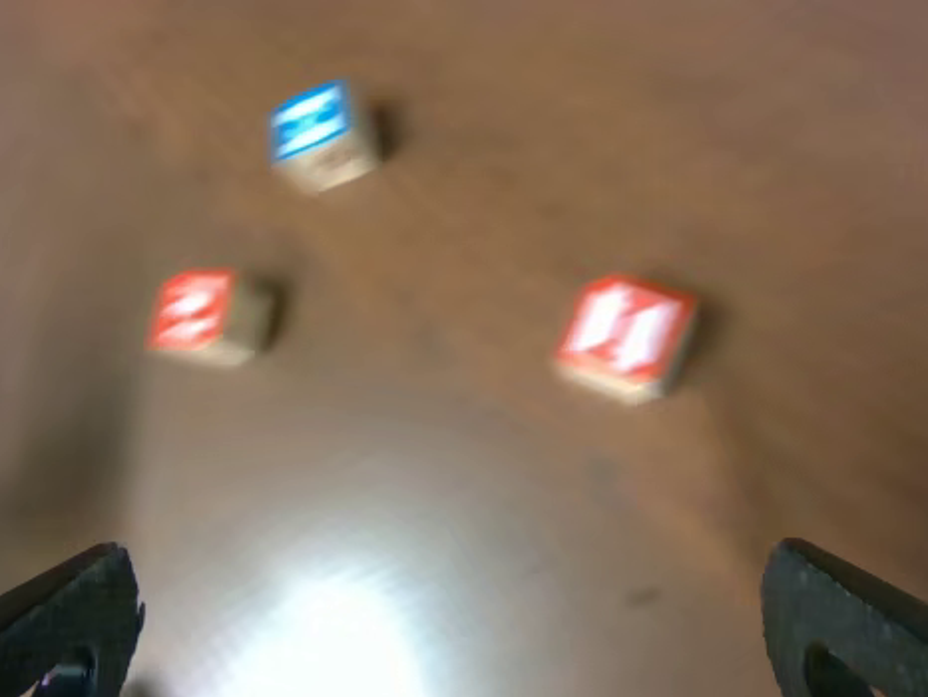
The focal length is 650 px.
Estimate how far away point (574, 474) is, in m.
0.229
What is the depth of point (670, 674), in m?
0.203
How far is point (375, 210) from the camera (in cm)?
28.6
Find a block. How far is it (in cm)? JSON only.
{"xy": [323, 150], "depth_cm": 27.2}
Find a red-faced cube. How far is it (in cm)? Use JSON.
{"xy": [626, 341], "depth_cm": 20.4}
